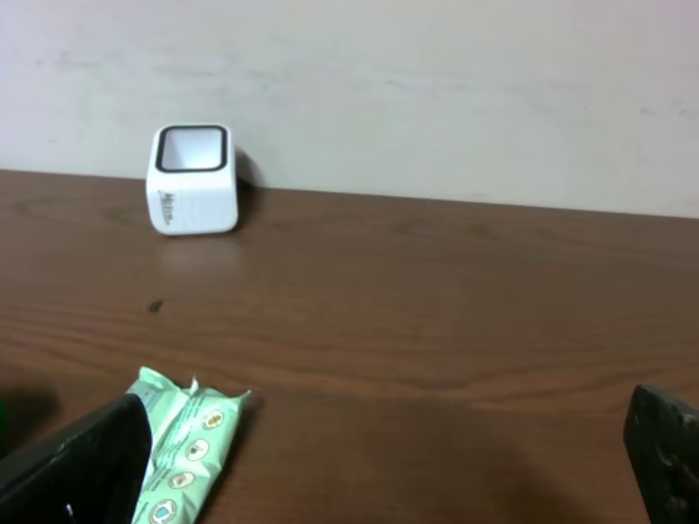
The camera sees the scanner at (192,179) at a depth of four hundred eighty-seven millimetres.
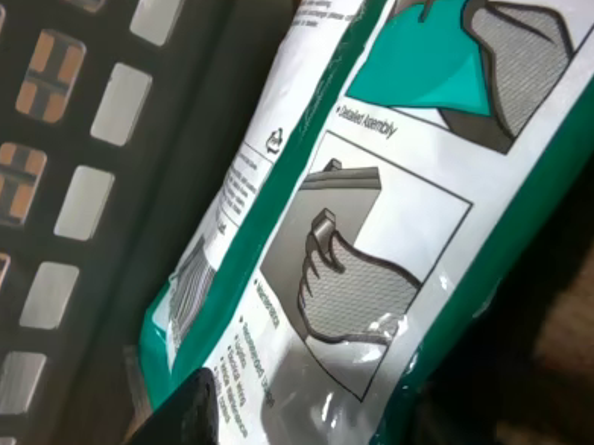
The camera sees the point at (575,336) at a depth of eighty millimetres.
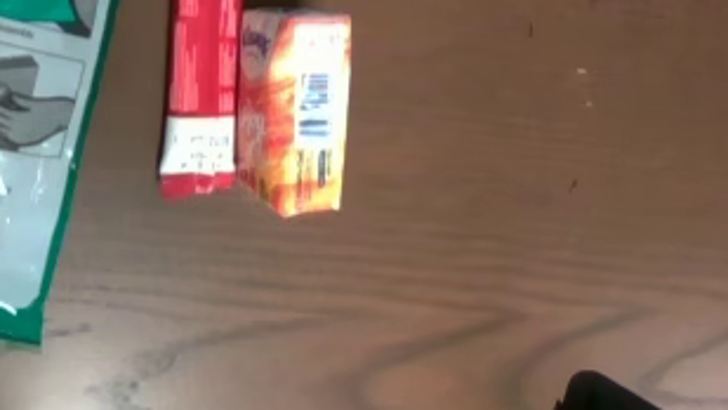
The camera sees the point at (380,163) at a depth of three hundred sixty millimetres.
